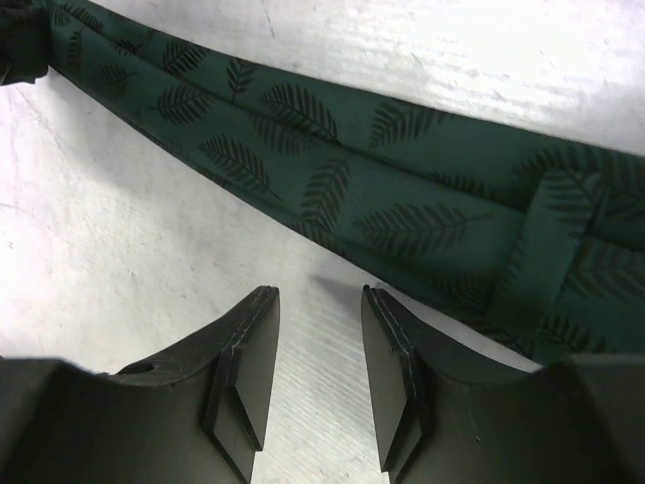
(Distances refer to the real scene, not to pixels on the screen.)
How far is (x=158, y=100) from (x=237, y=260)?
0.082 meters

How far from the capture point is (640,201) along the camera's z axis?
0.101 metres

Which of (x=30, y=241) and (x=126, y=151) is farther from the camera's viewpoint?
(x=30, y=241)

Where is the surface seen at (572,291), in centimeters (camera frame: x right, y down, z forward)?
(7.0, 1.4, 10.9)

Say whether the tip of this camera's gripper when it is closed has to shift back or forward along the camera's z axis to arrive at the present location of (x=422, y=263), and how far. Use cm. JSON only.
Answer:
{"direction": "back", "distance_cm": 1.9}

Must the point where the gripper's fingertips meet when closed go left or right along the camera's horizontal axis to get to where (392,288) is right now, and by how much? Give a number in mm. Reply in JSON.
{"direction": "right", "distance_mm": 30}

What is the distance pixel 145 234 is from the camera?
8.72 inches

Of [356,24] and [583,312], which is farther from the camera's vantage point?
[356,24]

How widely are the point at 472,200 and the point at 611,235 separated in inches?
1.46

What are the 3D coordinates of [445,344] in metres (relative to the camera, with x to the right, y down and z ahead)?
(0.028, 0.023, 0.088)

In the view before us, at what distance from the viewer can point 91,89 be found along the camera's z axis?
0.682 ft

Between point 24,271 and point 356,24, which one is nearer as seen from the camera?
point 356,24

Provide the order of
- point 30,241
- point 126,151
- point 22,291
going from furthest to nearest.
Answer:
1. point 22,291
2. point 30,241
3. point 126,151

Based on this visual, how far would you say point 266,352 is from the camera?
127 millimetres

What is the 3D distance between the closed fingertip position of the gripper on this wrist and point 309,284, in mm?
19

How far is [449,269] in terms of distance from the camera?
12.6cm

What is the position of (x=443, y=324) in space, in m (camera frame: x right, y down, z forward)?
(0.043, 0.029, 0.139)

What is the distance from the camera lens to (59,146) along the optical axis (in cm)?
25.1

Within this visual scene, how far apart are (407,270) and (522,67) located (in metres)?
0.070

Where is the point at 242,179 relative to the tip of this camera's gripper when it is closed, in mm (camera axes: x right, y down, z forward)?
(-29, -44, 13)

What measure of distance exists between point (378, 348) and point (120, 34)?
0.192 metres

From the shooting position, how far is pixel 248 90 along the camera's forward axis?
0.523ft

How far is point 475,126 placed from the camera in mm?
120

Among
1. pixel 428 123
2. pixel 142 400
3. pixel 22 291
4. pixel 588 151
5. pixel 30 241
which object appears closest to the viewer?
pixel 142 400

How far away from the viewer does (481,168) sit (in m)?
0.120

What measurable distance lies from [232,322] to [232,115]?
95 mm

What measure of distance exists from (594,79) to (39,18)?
10.40 inches
